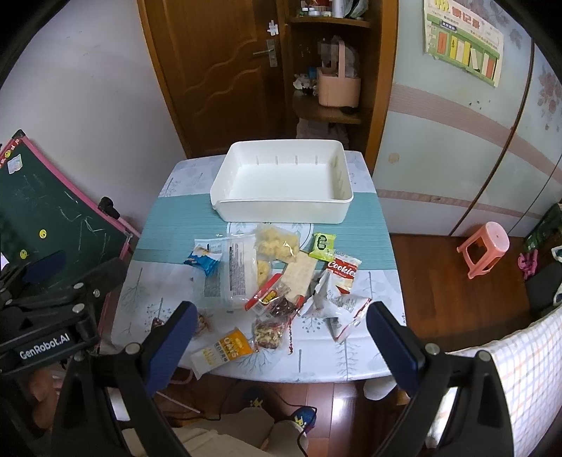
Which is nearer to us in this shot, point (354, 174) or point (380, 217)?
point (380, 217)
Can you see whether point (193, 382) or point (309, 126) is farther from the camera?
point (309, 126)
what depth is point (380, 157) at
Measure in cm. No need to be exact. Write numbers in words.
eighty centimetres
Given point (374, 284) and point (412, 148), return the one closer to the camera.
point (374, 284)
